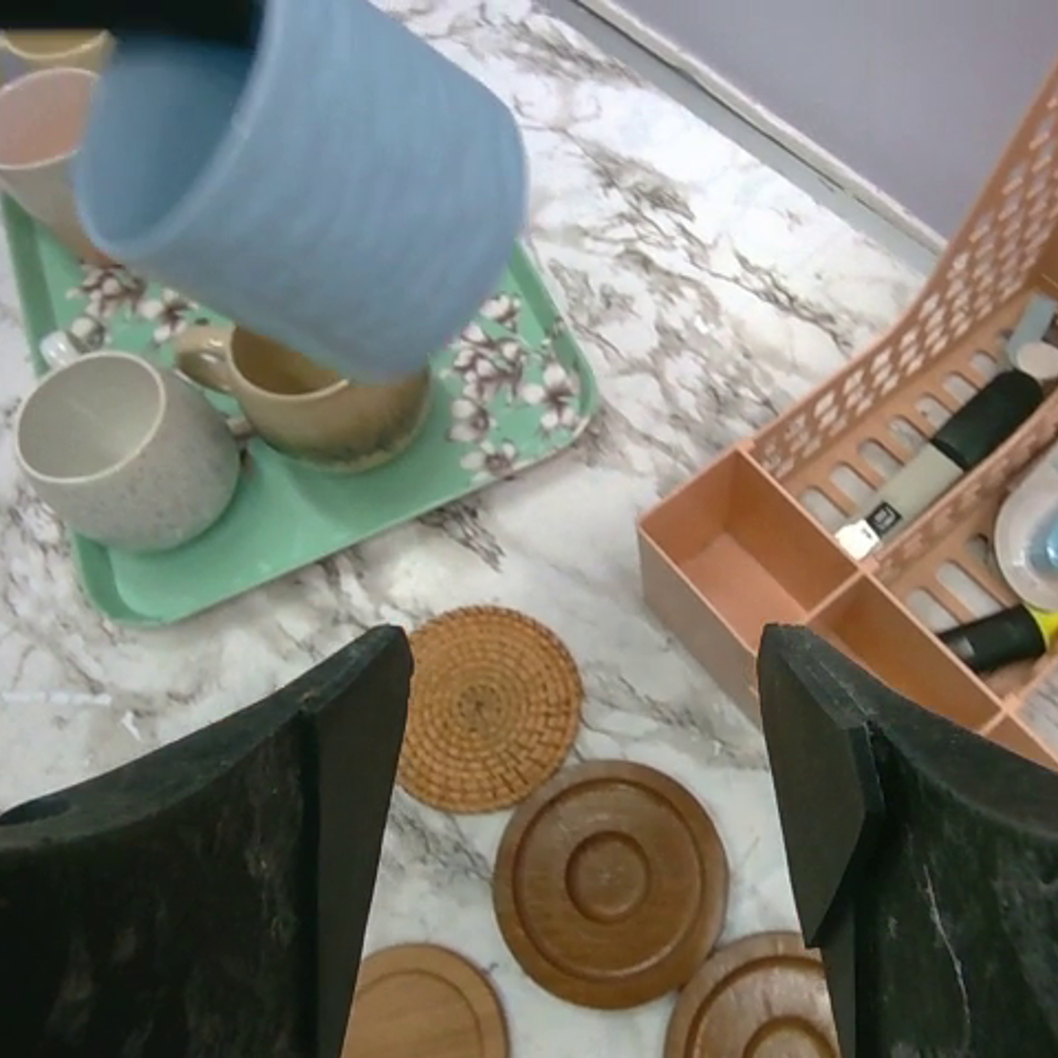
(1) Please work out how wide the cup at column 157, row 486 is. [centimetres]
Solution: The cup at column 157, row 486: about 10.7 centimeters.
